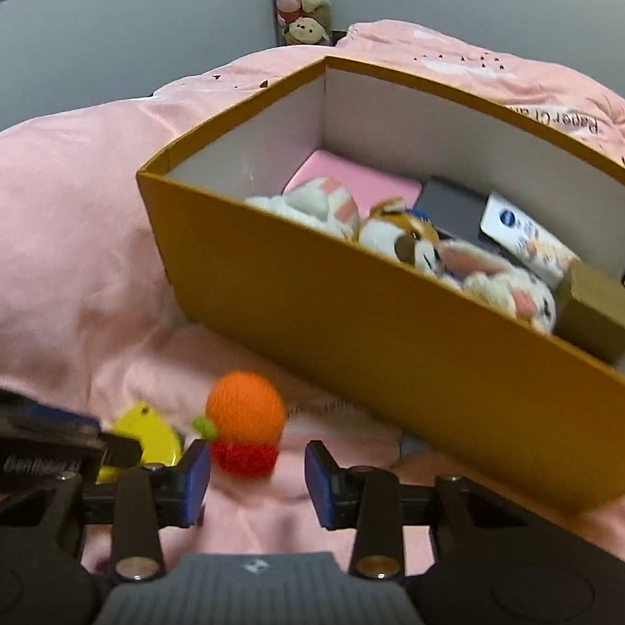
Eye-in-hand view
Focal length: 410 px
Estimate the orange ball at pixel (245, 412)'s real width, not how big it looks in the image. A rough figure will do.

about 4cm

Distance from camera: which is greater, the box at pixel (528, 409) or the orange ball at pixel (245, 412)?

the orange ball

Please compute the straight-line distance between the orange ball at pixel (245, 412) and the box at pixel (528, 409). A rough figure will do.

about 13cm

